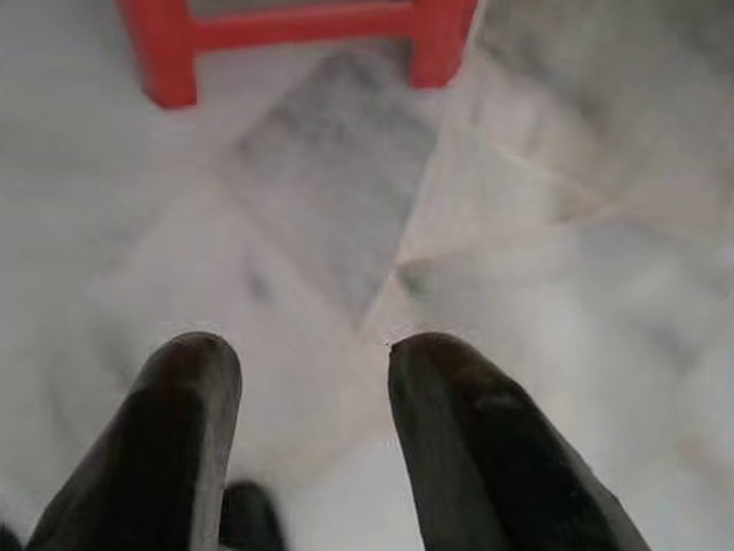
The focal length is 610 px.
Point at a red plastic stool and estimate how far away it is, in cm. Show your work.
Location: (434, 20)
Endpoints: (131, 34), (467, 34)
Apparent span = 467 - 131 = 336 px
Physical span ≈ 31.6 cm
Distance from the camera = focal length * physical span / apparent span = 610 * 31.6 / 336 = 57.4 cm
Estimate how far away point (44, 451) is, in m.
0.641
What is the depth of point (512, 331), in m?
0.637
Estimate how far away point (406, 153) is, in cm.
65.6
